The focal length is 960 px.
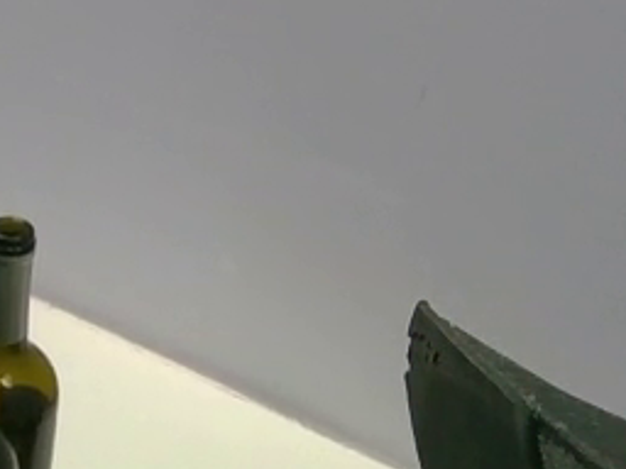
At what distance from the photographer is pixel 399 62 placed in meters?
0.74

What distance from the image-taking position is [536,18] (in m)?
0.69

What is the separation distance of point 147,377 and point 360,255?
24.1cm

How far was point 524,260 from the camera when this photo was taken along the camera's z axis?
76.5 centimetres

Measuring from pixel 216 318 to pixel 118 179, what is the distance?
15.9cm

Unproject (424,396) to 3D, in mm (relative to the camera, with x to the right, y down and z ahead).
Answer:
(15, 23, 141)

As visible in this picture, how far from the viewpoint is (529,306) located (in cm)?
77.8

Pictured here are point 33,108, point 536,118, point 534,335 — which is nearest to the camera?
point 536,118

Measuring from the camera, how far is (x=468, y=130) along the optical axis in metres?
0.74

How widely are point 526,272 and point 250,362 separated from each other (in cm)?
27.4

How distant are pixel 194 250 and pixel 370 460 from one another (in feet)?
0.80

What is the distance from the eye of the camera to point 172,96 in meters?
0.83

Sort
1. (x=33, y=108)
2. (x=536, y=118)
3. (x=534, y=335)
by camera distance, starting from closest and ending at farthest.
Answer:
(x=536, y=118)
(x=534, y=335)
(x=33, y=108)

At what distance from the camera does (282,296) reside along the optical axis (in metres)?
0.86

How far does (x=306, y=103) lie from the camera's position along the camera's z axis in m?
0.78

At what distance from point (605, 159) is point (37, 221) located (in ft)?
1.75

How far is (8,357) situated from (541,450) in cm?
47.4

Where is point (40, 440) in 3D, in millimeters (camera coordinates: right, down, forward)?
(-160, 121, 549)

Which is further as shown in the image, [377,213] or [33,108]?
[33,108]

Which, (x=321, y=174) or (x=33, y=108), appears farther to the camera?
(x=33, y=108)

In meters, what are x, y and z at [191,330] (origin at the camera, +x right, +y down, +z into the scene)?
(-0.117, 0.092, 0.914)

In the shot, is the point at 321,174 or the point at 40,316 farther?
the point at 40,316

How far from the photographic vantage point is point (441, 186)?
76.8cm
